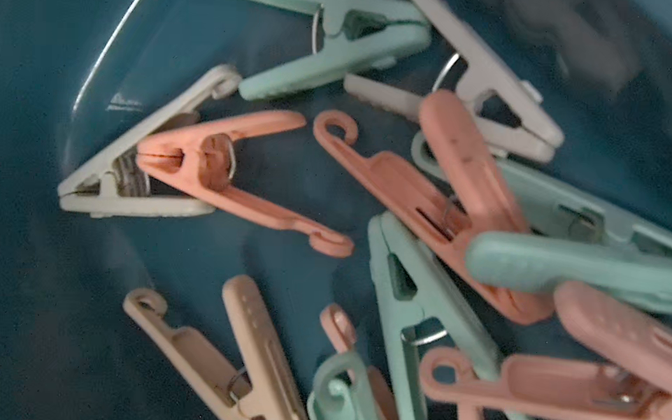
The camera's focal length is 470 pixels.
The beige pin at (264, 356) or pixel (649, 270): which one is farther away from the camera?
the beige pin at (264, 356)
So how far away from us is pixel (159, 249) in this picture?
about 17 centimetres
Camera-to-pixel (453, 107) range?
about 11 centimetres
